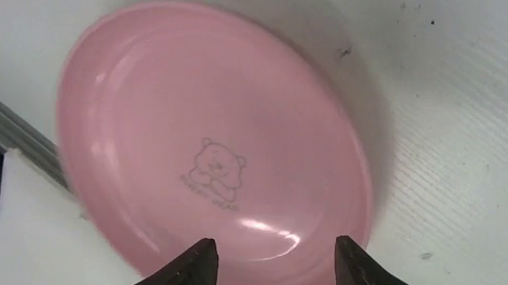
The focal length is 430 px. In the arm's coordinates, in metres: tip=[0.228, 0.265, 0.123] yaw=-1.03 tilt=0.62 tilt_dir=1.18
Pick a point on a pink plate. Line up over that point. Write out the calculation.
Pink plate: pixel (200, 130)
Spot straight below the gripper: (350, 164)
Offset right in the picture ≈ -0.089 m
Offset up in the picture ≈ 0.014 m
Picture right, in the arm's axes = (cos(yaw), sin(yaw)) = (cos(-1.03), sin(-1.03)) = (0.515, -0.857)
Picture up, in the arm's axes = (-sin(yaw), cos(yaw)) = (0.857, 0.515)
Move = offset right × picture right + offset up × picture up = -0.089 × (0.515, -0.857) + 0.014 × (0.857, 0.515) = (-0.034, 0.083) m
Target = tip + move = (0.228, 0.265) + (-0.034, 0.083) = (0.194, 0.348) m
Distance to move = √((-0.034)² + 0.083²) = 0.090 m
Lined up already (within 0.02 m)? 0.090 ≥ 0.02, so no
